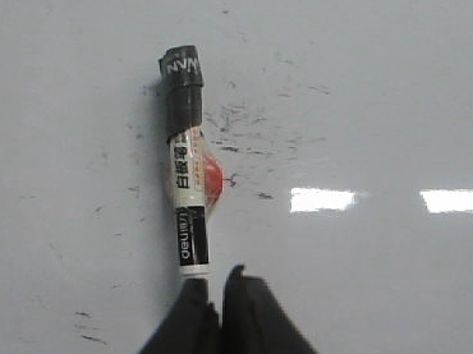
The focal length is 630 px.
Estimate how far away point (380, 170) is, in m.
0.32
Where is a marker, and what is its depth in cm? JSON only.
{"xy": [179, 67], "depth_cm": 30.4}
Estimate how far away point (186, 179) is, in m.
0.30
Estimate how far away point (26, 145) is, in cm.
33.0
